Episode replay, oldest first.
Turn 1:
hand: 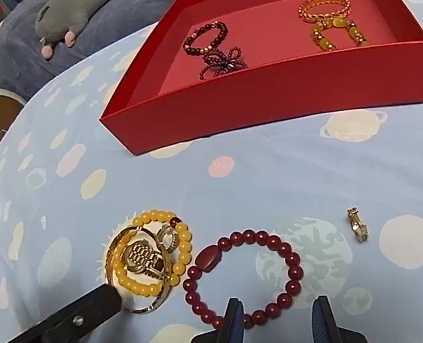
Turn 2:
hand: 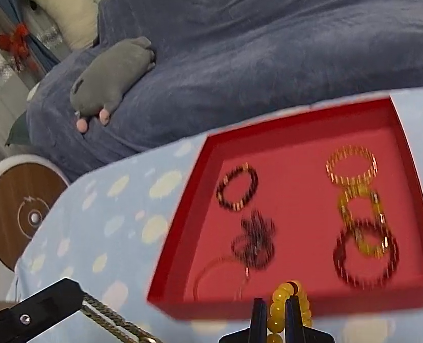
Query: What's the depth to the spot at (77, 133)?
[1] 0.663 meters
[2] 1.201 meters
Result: [2] 1.201 meters
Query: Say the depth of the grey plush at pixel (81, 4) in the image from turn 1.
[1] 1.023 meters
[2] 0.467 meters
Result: [1] 1.023 meters
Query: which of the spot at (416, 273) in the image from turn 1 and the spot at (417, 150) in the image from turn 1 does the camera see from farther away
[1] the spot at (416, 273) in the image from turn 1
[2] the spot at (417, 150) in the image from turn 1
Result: [2] the spot at (417, 150) in the image from turn 1
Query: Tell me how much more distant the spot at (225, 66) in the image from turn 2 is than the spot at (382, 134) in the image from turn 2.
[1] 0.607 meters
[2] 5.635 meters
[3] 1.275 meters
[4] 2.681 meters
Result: [1] 0.607 meters
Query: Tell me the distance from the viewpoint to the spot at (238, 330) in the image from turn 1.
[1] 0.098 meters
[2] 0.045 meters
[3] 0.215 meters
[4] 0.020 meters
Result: [1] 0.098 meters
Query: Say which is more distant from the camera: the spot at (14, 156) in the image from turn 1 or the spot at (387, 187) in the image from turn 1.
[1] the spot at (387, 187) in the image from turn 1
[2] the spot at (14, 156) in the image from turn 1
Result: [2] the spot at (14, 156) in the image from turn 1
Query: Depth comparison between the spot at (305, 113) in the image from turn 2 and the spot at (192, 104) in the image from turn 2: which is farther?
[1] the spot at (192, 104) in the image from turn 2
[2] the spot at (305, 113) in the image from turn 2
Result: [1] the spot at (192, 104) in the image from turn 2
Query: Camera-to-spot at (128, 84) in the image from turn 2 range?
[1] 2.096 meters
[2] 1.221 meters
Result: [2] 1.221 meters
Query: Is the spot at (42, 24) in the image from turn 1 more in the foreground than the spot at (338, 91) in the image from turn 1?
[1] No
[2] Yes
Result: [1] No
